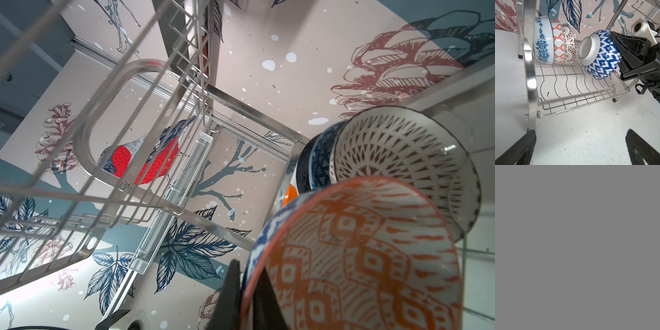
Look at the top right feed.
required gripper move to reach the blue bowl near (603, 57) - Right: 0.049 meters; up: 0.043 meters; forward: 0.125 meters
vertical gripper jog to the dotted bowl near (570, 45) in wrist frame - Up: 0.054 meters
fingers to the dotted bowl near (570, 45) forward along the approach axis - 0.198 meters
the dotted bowl near (570, 45) left or right of hand - Left
